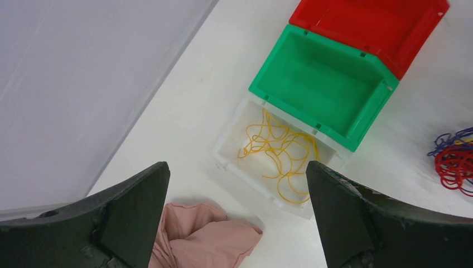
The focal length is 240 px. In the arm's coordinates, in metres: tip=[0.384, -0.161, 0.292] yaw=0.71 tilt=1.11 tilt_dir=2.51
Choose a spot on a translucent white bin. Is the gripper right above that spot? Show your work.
Translucent white bin: at (255, 166)
Going straight down, the gripper lands at: (310, 172)
Gap right in the picture ≈ -0.097 m
Gap up in the picture ≈ 0.013 m
Picture right, in the arm's axes = (cos(yaw), sin(yaw)) = (cos(0.71), sin(0.71)) = (0.758, 0.652)
Picture up, in the arm's axes = (-sin(yaw), cos(yaw)) = (-0.652, 0.758)
Move = gap right × picture right + gap up × picture up = -0.097 × (0.758, 0.652) + 0.013 × (-0.652, 0.758) = (-0.082, -0.053) m
Target = tip + move = (0.384, -0.161) + (-0.082, -0.053) = (0.302, -0.214) m
Distance to move = √((-0.082)² + (-0.053)²) = 0.098 m
Lined up (within 0.02 m)? 0.098 ≥ 0.02, so no
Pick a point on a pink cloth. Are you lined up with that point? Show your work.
Pink cloth: at (202, 241)
Going straight down, the gripper lands at: (310, 172)
Gap right in the picture ≈ -0.176 m
Gap up in the picture ≈ -0.113 m
Picture right, in the arm's axes = (cos(yaw), sin(yaw)) = (cos(0.71), sin(0.71)) = (0.758, 0.652)
Picture up, in the arm's axes = (-sin(yaw), cos(yaw)) = (-0.652, 0.758)
Move = gap right × picture right + gap up × picture up = -0.176 × (0.758, 0.652) + (-0.113) × (-0.652, 0.758) = (-0.060, -0.200) m
Target = tip + move = (0.384, -0.161) + (-0.060, -0.200) = (0.324, -0.361) m
Distance to move = √((-0.060)² + (-0.200)²) = 0.209 m
Lined up (within 0.02 m)? 0.209 ≥ 0.02, so no
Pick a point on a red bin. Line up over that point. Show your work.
Red bin: at (385, 27)
Going straight down, the gripper lands at: (310, 172)
Gap right in the picture ≈ 0.131 m
Gap up in the picture ≈ 0.228 m
Picture right, in the arm's axes = (cos(yaw), sin(yaw)) = (cos(0.71), sin(0.71)) = (0.758, 0.652)
Picture up, in the arm's axes = (-sin(yaw), cos(yaw)) = (-0.652, 0.758)
Move = gap right × picture right + gap up × picture up = 0.131 × (0.758, 0.652) + 0.228 × (-0.652, 0.758) = (-0.049, 0.258) m
Target = tip + move = (0.384, -0.161) + (-0.049, 0.258) = (0.335, 0.097) m
Distance to move = √((-0.049)² + 0.258²) = 0.263 m
Already lined up (within 0.02 m)? 0.263 ≥ 0.02, so no
